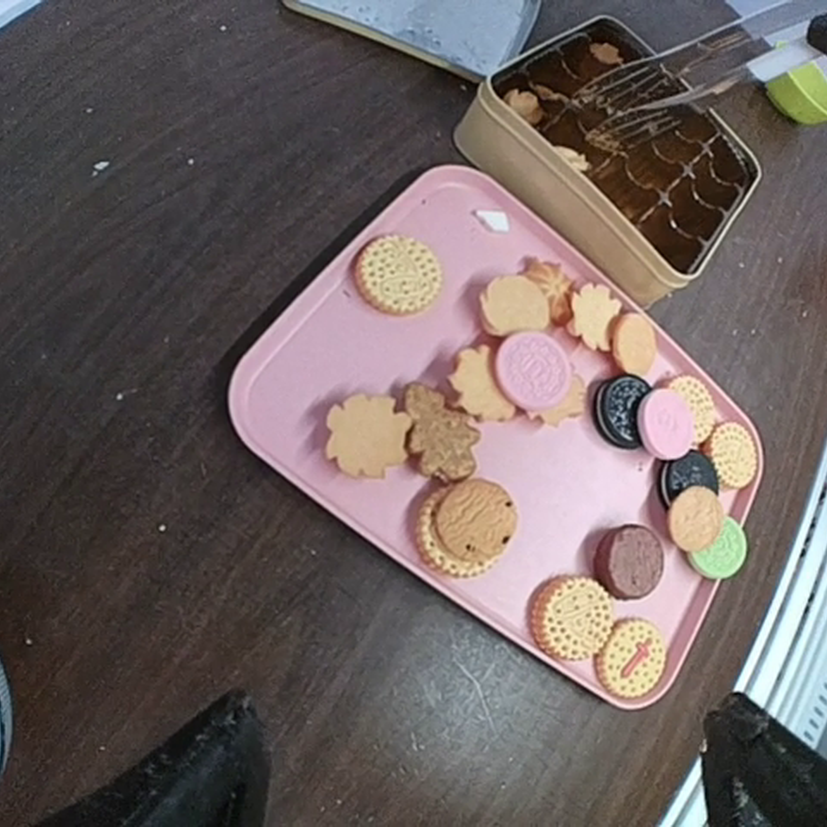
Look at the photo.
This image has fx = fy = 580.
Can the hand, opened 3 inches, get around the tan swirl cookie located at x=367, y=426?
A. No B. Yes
B
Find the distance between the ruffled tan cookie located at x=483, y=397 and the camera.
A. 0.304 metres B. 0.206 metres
A
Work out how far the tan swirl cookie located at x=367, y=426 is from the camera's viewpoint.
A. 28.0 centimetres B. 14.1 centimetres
A
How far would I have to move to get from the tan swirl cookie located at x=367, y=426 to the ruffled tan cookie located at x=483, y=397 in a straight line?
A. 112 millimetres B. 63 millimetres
B
